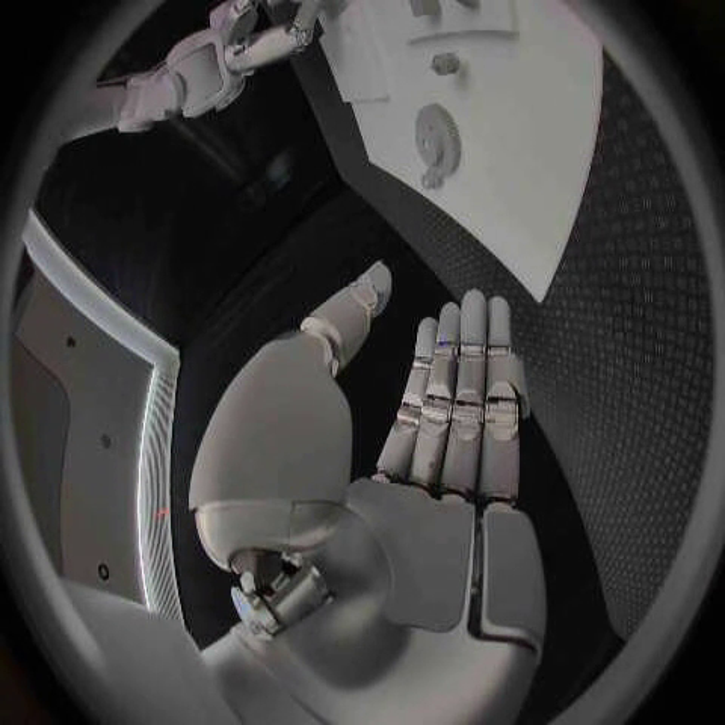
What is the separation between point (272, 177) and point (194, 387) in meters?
0.98

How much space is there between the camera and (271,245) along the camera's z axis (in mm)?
987

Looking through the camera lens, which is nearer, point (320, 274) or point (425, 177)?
point (425, 177)

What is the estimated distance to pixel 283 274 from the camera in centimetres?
94.3

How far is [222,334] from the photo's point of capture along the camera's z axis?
3.149 feet

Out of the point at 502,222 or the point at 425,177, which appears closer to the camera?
the point at 502,222

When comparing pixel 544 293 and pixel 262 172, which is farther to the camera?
pixel 262 172

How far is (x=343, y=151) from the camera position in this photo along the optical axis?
438 mm

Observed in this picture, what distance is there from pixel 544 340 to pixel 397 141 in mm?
260

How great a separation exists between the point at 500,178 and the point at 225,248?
3.830 feet

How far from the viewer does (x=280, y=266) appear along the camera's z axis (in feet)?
3.16

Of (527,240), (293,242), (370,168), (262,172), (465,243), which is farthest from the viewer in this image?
(293,242)

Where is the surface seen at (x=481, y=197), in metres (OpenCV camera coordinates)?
(0.104, -0.120, 0.147)

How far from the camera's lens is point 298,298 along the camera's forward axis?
2.857 ft

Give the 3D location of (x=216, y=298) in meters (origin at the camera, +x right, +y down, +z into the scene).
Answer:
(-0.888, -0.311, 1.022)

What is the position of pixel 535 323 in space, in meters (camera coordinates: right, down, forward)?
(0.162, -0.030, 0.158)

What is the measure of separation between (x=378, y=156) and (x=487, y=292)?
0.26 meters

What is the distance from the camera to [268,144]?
627 millimetres

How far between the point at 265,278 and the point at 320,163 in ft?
1.77

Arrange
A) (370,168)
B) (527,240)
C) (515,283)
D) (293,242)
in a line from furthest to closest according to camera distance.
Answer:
(293,242), (370,168), (515,283), (527,240)

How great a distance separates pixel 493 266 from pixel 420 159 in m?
0.13

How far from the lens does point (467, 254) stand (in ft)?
0.72

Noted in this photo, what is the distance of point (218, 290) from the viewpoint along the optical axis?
99.4 cm
